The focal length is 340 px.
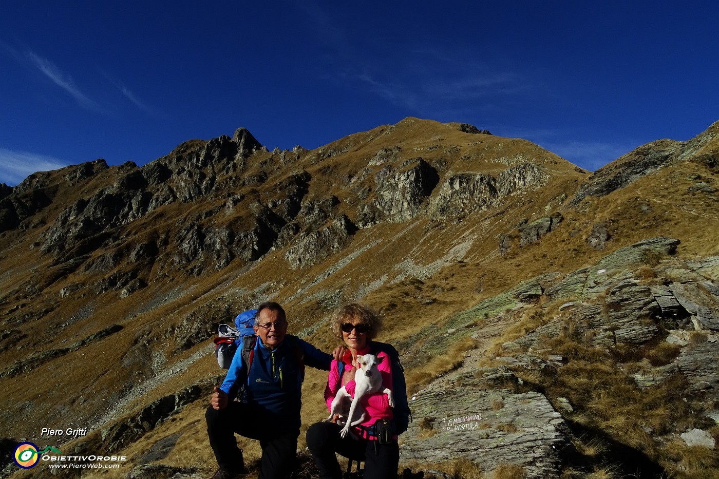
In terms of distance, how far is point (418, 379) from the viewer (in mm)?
13320

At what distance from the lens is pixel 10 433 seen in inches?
1807

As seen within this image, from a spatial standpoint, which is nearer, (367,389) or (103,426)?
(367,389)

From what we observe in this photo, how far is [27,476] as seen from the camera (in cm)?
2447

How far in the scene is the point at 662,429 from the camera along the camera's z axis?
7137mm

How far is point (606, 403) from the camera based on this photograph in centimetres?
834

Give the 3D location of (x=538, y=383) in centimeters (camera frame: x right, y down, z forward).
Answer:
(496, 397, 941)

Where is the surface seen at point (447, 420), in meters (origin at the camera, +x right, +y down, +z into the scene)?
(2.08, 4.29, 8.06)

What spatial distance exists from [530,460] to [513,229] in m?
42.4

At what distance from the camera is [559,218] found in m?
36.1

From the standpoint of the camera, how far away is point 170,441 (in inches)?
786

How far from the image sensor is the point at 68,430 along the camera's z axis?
44.0 meters

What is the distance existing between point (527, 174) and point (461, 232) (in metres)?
20.2

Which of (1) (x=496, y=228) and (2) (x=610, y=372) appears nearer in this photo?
(2) (x=610, y=372)

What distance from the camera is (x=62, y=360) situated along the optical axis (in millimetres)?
65250

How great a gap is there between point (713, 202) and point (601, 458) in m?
28.1

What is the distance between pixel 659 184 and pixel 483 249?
2199cm

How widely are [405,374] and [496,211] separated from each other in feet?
177

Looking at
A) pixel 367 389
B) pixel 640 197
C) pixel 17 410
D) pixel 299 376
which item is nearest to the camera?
pixel 367 389

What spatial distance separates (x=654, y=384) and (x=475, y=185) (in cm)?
6986

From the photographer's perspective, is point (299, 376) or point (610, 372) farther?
point (610, 372)

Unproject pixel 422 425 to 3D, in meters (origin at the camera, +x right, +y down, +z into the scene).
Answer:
(1.53, 4.49, 8.23)

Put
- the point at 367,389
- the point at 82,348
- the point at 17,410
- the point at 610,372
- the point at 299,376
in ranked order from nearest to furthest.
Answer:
the point at 367,389 → the point at 299,376 → the point at 610,372 → the point at 17,410 → the point at 82,348
